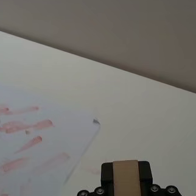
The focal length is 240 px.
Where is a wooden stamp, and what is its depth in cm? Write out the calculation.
Location: (126, 189)
Opposite edges: (114, 190), (140, 188)
Size in pixels = √((140 − 114)² + (190 − 188)²) = 26 px
True size ≈ 1.6 cm
Depth = focal length × true size / size in pixels = 240 × 1.6 / 26 = 14.8 cm
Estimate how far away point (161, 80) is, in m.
0.408
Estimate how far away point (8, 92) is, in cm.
32.8
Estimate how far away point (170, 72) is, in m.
0.393
